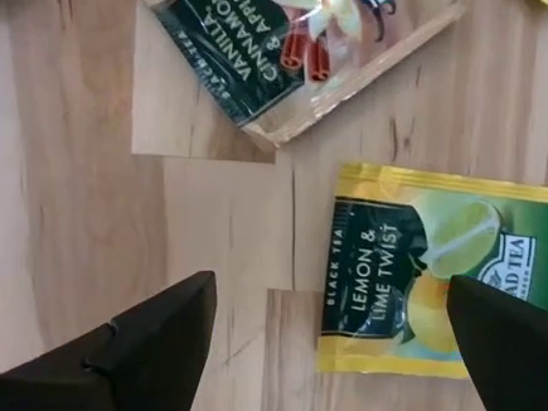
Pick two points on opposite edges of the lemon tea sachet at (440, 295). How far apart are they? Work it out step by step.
Actual size ≈ 6.5 cm
Opposite edges: (431, 374), (456, 175)
Size in pixels = √((456 − 431)² + (374 − 175)²) = 201 px
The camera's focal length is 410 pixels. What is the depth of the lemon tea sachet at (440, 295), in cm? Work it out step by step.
Distance from the camera = focal length × actual size ÷ size in pixels = 410 × 6.5 ÷ 201 = 13.3 cm
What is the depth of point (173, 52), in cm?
12.4
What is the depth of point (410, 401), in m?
0.140
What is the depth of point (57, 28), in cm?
12.1
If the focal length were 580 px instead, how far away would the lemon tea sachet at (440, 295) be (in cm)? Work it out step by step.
Distance from the camera = focal length × actual size ÷ size in pixels = 580 × 6.5 ÷ 201 = 18.8 cm
